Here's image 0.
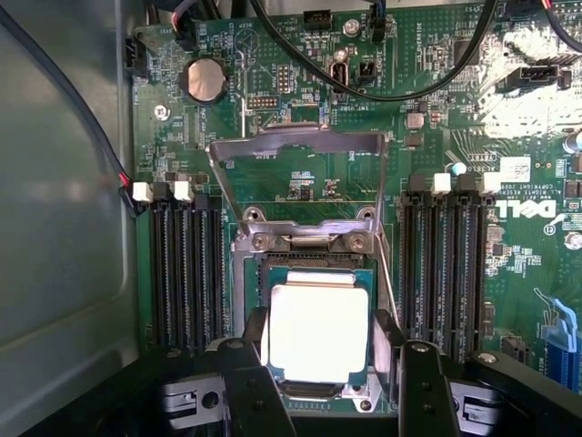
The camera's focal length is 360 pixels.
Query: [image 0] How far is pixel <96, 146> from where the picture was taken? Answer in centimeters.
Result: 15.9
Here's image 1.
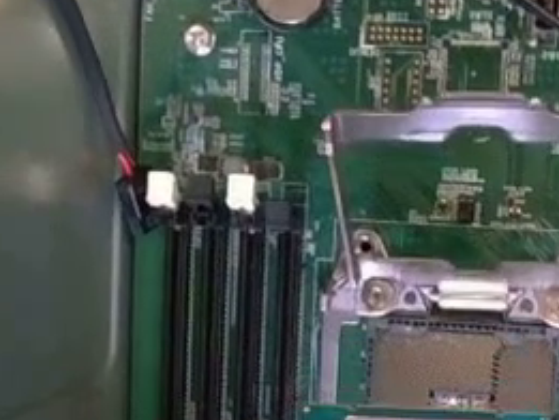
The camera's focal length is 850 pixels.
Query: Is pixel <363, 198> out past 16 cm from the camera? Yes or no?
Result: Yes.
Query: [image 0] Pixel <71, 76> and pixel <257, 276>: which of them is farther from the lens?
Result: pixel <257, 276>
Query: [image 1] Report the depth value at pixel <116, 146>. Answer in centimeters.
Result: 22.1
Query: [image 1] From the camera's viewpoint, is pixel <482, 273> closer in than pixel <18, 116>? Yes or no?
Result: No.
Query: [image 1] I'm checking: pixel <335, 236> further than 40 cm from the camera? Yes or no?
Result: No.
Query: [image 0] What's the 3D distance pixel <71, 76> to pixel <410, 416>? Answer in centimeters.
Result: 16.7
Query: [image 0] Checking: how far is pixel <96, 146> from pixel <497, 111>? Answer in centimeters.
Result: 18.2
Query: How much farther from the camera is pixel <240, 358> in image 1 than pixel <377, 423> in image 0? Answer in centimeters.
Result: 14.6
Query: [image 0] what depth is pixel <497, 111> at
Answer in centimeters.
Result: 16.2
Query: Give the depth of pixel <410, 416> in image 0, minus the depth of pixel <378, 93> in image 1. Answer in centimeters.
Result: -14.9
